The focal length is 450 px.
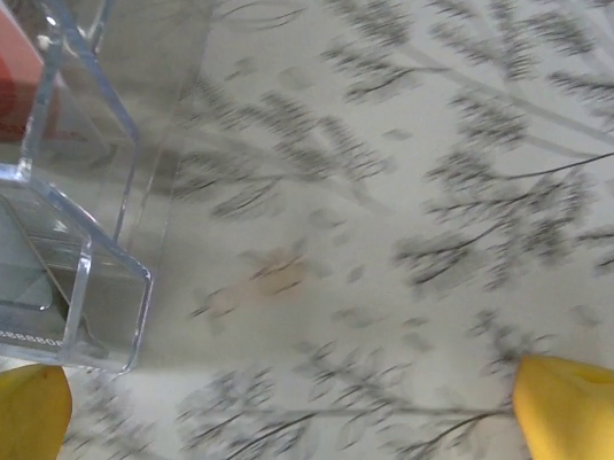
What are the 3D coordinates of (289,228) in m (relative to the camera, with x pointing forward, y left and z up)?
(0.106, 0.004, 0.000)

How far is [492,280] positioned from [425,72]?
0.175 ft

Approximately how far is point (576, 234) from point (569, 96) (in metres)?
0.035

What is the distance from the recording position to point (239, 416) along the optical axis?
0.321 feet

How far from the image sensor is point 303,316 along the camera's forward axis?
10.2 cm

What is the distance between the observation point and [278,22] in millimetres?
115

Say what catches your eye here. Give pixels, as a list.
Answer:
- clear divided tray (90, 271)

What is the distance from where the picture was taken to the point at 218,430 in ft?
0.320

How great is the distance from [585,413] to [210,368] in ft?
0.234

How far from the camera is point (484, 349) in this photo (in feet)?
0.331

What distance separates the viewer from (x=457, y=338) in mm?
101

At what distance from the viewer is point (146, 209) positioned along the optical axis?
0.106m

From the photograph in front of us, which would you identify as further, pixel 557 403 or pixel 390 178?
pixel 390 178

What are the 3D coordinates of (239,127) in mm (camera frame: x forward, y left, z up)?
(110, 17, 25)

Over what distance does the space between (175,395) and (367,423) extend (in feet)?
0.139

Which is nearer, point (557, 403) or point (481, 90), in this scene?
point (557, 403)

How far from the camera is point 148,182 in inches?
4.18

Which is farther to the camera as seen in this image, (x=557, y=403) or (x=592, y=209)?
(x=592, y=209)
